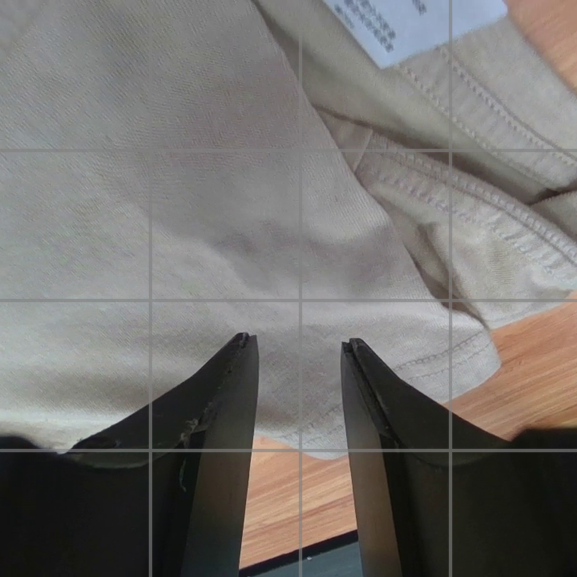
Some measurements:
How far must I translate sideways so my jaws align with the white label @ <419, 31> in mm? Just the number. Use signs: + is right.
+28
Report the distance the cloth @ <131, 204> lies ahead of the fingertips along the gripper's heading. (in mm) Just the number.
25
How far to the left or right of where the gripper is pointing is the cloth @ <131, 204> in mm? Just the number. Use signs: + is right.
-45
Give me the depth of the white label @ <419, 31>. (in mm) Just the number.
118
